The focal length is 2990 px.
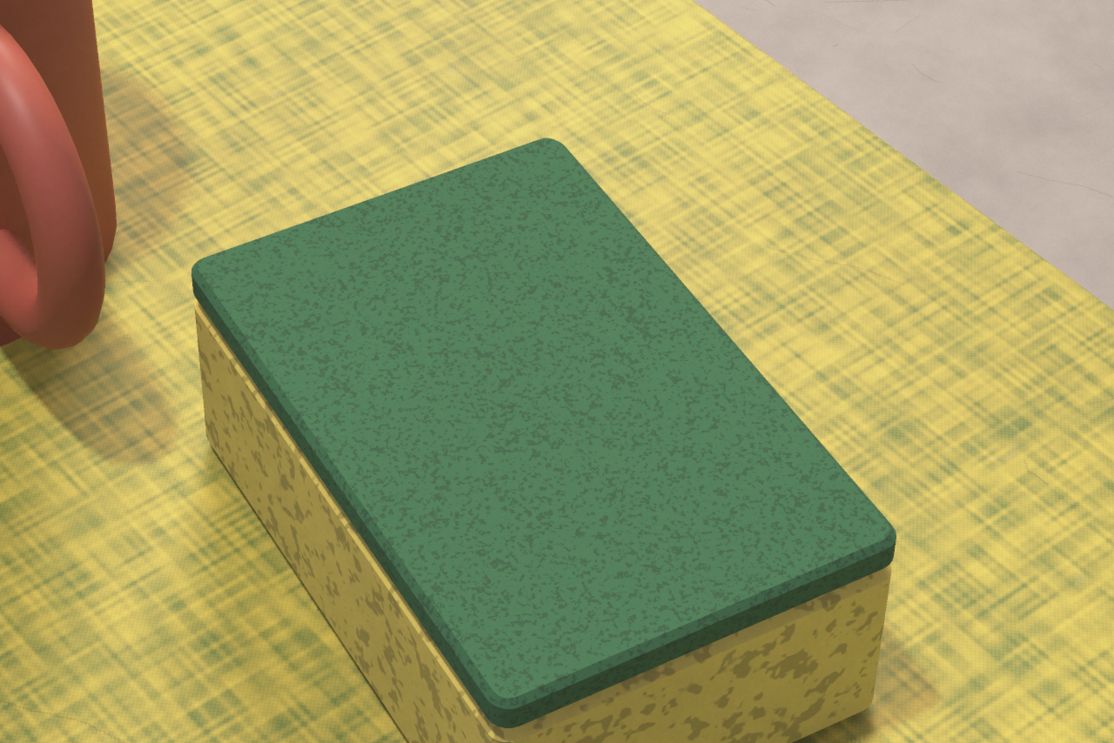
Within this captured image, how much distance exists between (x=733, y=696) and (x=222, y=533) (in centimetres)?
9.1

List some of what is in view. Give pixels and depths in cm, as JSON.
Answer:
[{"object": "sponge", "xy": [537, 471], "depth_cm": 42.1}]

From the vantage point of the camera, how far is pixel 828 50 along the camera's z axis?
1.54m

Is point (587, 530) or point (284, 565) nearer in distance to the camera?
point (587, 530)

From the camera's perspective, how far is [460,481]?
419 millimetres

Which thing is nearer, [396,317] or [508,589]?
[508,589]

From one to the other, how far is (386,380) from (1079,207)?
1.06 m

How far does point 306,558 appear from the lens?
447 mm

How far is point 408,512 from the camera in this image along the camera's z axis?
1.360 ft

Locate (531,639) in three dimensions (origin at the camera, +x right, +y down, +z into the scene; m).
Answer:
(-0.003, 0.036, 0.399)

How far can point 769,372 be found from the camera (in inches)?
19.28

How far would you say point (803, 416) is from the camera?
48.3 centimetres

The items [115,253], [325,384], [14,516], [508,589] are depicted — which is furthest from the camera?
[115,253]

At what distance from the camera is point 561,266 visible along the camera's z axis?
17.74 inches

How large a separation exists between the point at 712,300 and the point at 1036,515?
2.70 inches

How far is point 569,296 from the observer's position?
1.464ft

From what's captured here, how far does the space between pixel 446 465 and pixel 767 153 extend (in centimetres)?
13.1

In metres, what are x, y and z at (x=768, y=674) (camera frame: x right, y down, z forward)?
(0.030, 0.042, 0.418)
